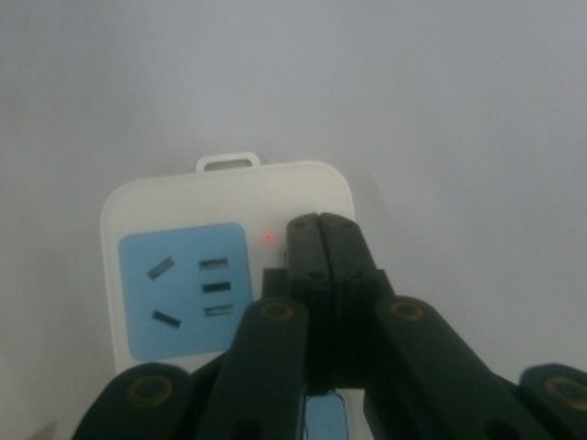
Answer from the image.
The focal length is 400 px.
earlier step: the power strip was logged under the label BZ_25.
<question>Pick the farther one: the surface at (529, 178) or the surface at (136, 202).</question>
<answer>The surface at (529, 178), I'd say.</answer>
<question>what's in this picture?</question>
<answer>a dark robot gripper is over a white power strip with blue socket panels, lying on a plain pale surface.</answer>
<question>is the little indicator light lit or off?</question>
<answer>it's lit.</answer>
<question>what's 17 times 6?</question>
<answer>17 times 6 is 102.</answer>
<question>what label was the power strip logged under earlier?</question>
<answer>it was logged under BZ_25.</answer>
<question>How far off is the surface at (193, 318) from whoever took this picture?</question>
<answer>Around 4.2 in.</answer>
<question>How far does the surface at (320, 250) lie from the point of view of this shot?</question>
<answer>Estimated at 3.3 in.</answer>
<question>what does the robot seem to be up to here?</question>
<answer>it seems to be reaching for or pressing something on the power strip, maybe its switch.</answer>
